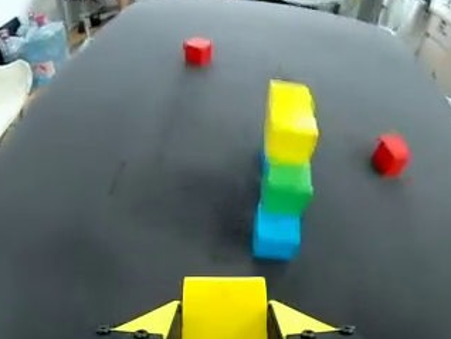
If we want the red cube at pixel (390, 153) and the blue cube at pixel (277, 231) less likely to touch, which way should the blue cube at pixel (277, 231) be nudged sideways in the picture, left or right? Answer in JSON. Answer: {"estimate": "left"}
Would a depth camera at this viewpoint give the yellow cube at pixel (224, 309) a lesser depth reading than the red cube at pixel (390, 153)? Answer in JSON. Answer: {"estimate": "yes"}
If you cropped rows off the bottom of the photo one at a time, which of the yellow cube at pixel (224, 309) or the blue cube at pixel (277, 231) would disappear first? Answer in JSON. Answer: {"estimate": "the yellow cube"}
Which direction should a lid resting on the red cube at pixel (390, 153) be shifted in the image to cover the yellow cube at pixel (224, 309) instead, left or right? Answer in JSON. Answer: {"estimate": "left"}
